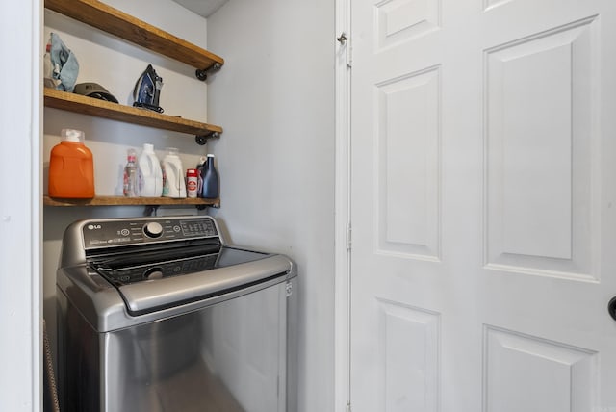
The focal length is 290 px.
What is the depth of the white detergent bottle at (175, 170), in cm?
161.2
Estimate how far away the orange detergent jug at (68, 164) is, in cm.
122.7
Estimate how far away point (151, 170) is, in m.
1.501
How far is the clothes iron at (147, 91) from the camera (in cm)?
154.0
